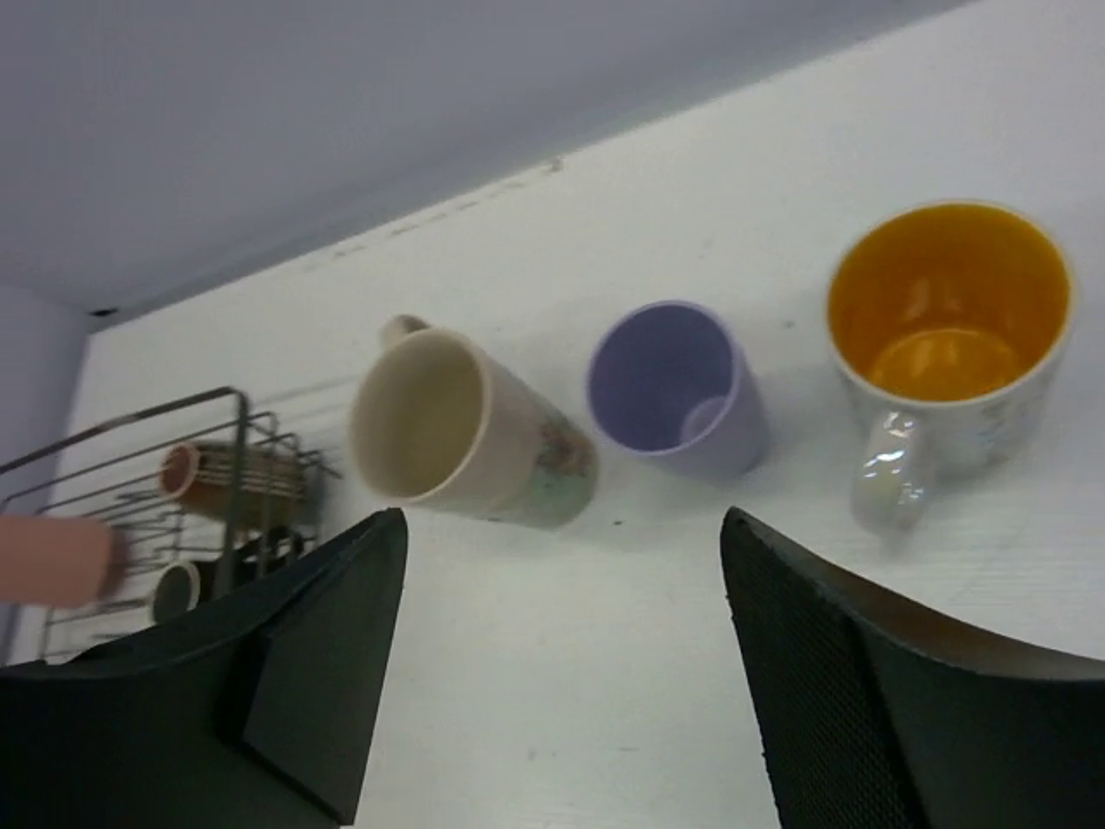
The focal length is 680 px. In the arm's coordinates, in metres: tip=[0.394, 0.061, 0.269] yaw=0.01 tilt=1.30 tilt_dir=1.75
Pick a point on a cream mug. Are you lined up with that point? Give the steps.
Cream mug: pixel (451, 436)
Going straight down, the gripper lands at: (804, 614)
Error right in the image ≈ -0.178 m
Error up in the image ≈ 0.107 m
Image right, in the arm's axes = (cos(yaw), sin(yaw)) = (cos(0.01), sin(0.01)) = (1.000, 0.010)
Image up, in the arm's axes = (-sin(yaw), cos(yaw)) = (-0.010, 1.000)
Move = error right · image right + error up · image up = -0.178 · (1.000, 0.010) + 0.107 · (-0.010, 1.000) = (-0.179, 0.105) m
Goal = tip + move = (0.394, 0.061) + (-0.179, 0.105) = (0.215, 0.166) m
Length of the move = √((-0.179)² + 0.105²) = 0.208 m
Lined up (within 0.02 m)? 0.208 ≥ 0.02, so no
